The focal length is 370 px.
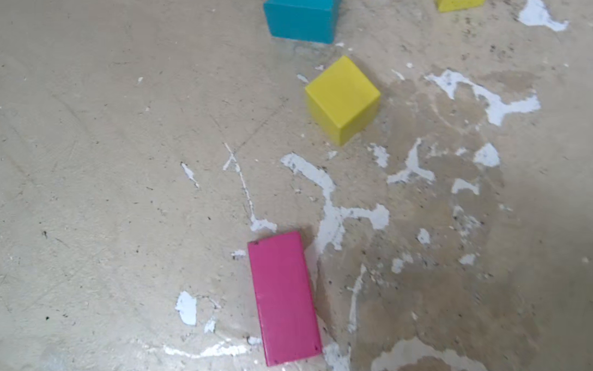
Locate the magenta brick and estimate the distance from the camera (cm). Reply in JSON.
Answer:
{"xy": [284, 298], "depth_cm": 19.2}

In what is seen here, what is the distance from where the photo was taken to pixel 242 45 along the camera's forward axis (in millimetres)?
243

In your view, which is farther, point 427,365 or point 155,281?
point 155,281

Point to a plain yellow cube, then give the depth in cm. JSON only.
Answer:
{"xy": [343, 99], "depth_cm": 19.6}

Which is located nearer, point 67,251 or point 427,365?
point 427,365

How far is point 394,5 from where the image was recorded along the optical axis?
0.239 m

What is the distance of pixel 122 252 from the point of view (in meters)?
0.221

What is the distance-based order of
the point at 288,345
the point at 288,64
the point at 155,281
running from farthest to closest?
the point at 288,64, the point at 155,281, the point at 288,345

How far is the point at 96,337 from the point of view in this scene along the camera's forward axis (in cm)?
21.2

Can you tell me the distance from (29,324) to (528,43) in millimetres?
336

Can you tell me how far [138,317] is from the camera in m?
0.212

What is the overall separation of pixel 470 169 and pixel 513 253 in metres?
0.050

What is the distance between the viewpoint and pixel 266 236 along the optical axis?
0.215 metres

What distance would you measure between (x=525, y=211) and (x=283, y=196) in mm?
140

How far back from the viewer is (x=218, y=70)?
0.790ft

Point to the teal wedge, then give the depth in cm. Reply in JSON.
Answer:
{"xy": [306, 4], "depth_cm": 21.1}

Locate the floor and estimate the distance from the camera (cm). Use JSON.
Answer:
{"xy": [28, 91], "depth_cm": 25.0}

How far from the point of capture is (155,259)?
21.9 centimetres

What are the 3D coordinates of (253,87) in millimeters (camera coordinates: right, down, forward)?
(-26, -57, 236)

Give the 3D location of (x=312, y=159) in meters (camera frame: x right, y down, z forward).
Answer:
(0.010, -0.015, 0.222)

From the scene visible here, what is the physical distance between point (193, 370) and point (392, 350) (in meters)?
0.108
